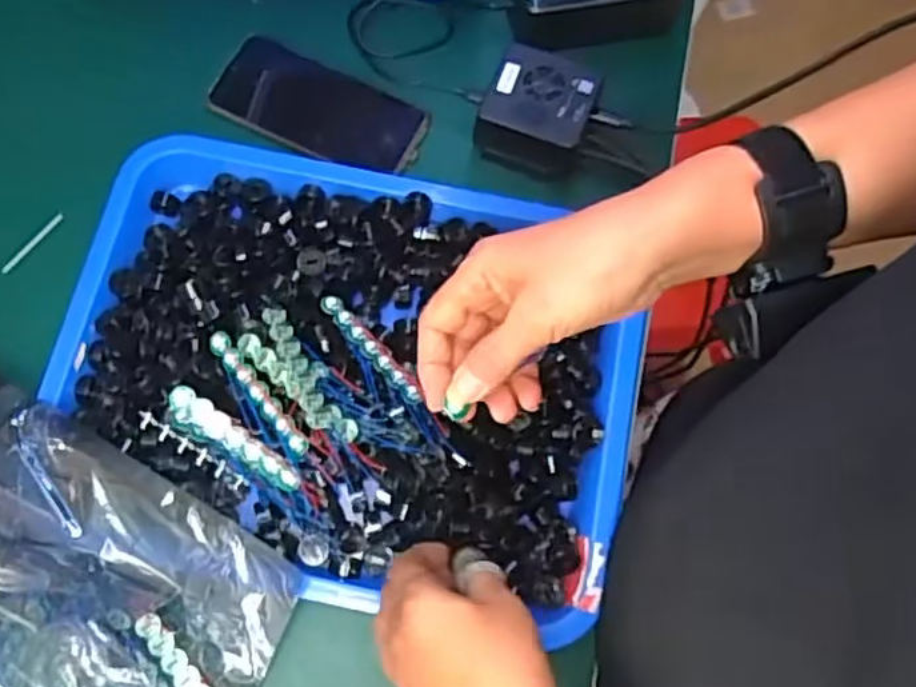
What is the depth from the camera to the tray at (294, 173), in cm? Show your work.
Edges: (58, 332), (628, 447)
Actual span across the line of sight ≈ 39.0 cm
Apparent span = √((628 − 58)² + (447 − 332)²) = 581 px
Focal length ≈ 790 px
Distance = focal length × actual span / apparent span = 790 × 39.0 / 581 = 53.0 cm
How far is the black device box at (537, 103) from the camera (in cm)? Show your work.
Edges: (557, 54), (512, 168)
Actual span across the line of sight ≈ 9.1 cm
Apparent span = √((557 − 512)² + (168 − 54)²) = 123 px
Distance = focal length × actual span / apparent span = 790 × 9.1 / 123 = 58.4 cm
